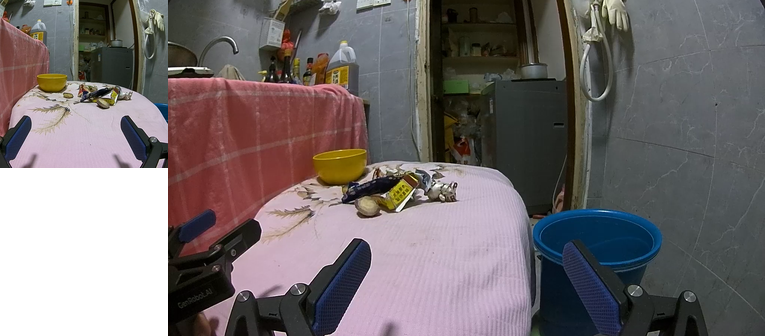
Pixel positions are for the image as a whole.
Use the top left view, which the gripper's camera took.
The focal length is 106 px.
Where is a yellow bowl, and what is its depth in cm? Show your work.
Location: (52, 82)
Edge pixels: (37, 83), (66, 83)
Span in pixels = 66 - 37 = 29 px
Real span ≈ 12.1 cm
Distance from the camera = focal length · real span / span in pixels = 106 · 12.1 / 29 = 44.2 cm
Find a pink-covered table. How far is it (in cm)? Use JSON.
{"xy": [83, 142], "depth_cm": 15.0}
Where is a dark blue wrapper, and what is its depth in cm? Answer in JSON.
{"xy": [95, 93], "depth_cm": 30.7}
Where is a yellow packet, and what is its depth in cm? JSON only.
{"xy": [113, 97], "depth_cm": 29.2}
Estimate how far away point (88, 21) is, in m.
1.958
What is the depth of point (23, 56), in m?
0.335
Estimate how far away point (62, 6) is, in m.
0.769
